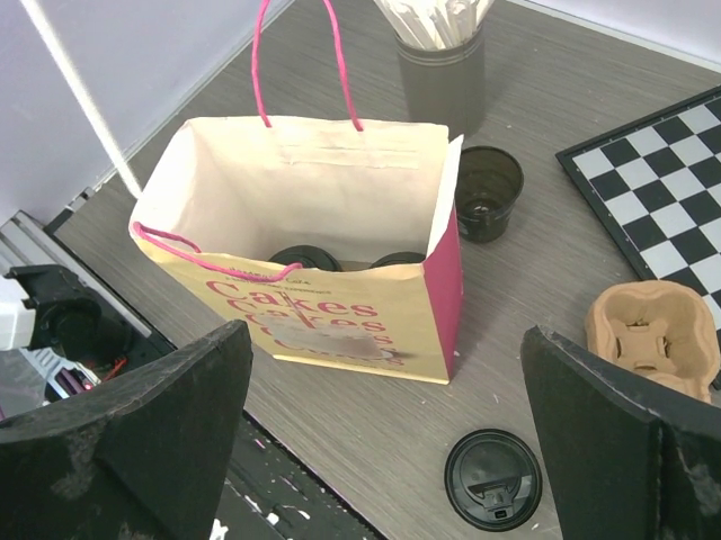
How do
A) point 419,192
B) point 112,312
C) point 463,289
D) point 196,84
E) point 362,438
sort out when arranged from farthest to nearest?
1. point 196,84
2. point 112,312
3. point 463,289
4. point 362,438
5. point 419,192

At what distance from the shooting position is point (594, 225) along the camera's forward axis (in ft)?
1.833

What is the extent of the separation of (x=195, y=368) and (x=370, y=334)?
0.299 m

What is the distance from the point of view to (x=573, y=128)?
62.1 cm

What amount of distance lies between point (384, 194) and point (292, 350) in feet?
0.676

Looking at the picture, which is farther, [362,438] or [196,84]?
[196,84]

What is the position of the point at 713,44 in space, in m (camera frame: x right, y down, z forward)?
(0.473, -0.303, 0.617)

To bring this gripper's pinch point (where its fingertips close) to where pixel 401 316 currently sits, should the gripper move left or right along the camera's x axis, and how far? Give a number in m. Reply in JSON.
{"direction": "right", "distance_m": 0.023}

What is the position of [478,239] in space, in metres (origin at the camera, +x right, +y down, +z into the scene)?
(0.139, -0.036, 0.566)

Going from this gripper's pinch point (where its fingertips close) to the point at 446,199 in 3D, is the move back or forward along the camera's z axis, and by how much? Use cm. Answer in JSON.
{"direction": "forward", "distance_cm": 16.7}

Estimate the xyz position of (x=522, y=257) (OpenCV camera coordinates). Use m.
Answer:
(0.192, -0.015, 0.564)

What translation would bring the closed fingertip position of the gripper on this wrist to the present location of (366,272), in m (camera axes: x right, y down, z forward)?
(-0.003, -0.018, 0.147)

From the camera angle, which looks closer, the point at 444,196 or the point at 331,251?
the point at 444,196

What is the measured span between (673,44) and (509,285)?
43.7 cm

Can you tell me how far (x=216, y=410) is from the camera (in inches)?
4.84

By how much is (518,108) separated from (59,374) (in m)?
0.695

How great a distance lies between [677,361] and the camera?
440 millimetres

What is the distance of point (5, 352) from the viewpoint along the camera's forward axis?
67.2 centimetres

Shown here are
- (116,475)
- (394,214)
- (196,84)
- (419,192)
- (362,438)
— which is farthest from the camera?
(196,84)

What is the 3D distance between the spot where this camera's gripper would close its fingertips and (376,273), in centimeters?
14.9

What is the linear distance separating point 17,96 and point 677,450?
85.3cm

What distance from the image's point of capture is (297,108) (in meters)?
0.745

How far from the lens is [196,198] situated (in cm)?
40.5

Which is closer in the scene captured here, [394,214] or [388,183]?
[388,183]

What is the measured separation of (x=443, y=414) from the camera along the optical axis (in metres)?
0.510

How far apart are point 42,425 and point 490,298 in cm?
51.7

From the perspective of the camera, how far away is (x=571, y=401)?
105 millimetres
